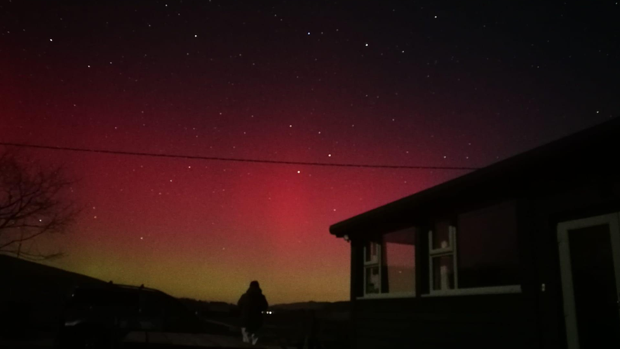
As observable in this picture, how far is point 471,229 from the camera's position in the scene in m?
10.2

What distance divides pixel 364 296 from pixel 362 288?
41 cm

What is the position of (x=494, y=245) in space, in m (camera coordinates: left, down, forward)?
(-3.35, 1.28, 10.09)

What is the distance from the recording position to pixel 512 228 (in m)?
9.71

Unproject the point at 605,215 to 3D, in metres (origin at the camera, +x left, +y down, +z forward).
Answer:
(-3.37, 0.46, 6.35)

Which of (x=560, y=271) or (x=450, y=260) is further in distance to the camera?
(x=450, y=260)

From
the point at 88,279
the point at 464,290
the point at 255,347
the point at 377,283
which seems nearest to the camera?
the point at 255,347

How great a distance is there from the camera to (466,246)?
1020 cm

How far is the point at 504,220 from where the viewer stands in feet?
32.0

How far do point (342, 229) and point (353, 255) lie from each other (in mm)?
751

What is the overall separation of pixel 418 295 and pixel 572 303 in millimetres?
3717

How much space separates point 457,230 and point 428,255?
3.03 feet

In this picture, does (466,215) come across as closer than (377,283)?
Yes

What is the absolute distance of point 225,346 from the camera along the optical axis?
5.86 meters

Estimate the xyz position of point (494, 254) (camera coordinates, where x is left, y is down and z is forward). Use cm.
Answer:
(-333, 145, 1005)

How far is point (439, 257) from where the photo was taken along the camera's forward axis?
33.1ft

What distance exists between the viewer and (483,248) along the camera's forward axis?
10.2m

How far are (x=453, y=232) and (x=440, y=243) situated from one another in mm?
649

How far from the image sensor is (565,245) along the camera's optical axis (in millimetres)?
6840

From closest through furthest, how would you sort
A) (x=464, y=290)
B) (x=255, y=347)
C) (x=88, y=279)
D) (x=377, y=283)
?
(x=255, y=347) < (x=464, y=290) < (x=377, y=283) < (x=88, y=279)

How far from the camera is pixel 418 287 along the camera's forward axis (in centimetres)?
1016

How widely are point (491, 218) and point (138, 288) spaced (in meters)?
8.83
